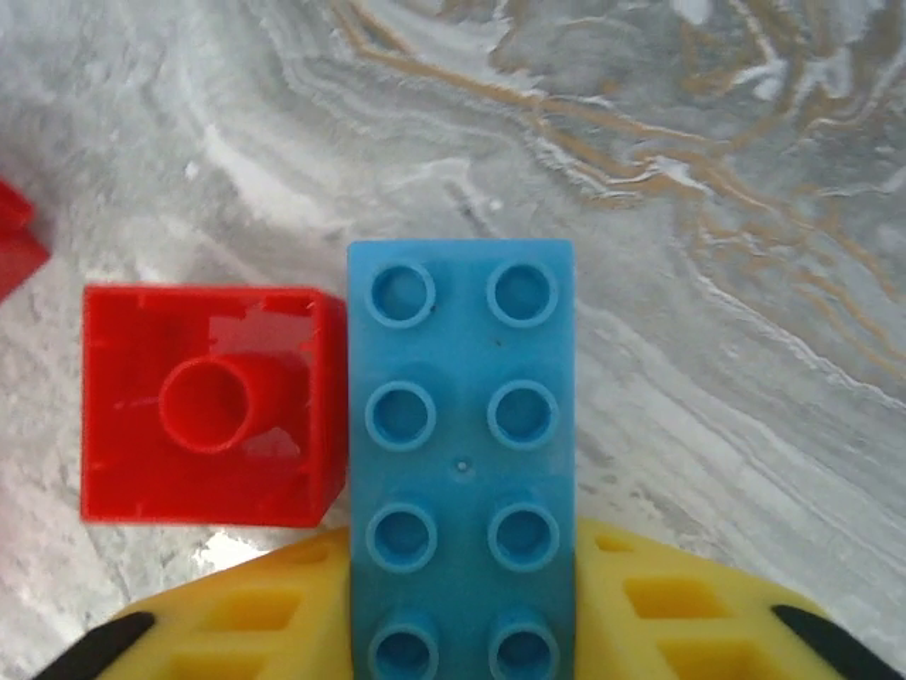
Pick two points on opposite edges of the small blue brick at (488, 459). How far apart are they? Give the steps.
Real span ≈ 3.1 cm
Edges: (351, 461), (573, 459)
Span in pixels = √((573 - 351)² + (461 - 459)²) = 222 px
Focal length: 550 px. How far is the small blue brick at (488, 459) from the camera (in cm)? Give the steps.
Depth = focal length × real span / span in pixels = 550 × 3.1 / 222 = 7.7 cm
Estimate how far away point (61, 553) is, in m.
0.096
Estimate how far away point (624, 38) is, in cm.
9.6
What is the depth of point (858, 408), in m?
0.096
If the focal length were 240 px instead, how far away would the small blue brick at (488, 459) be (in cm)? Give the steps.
Depth = focal length × real span / span in pixels = 240 × 3.1 / 222 = 3.4 cm
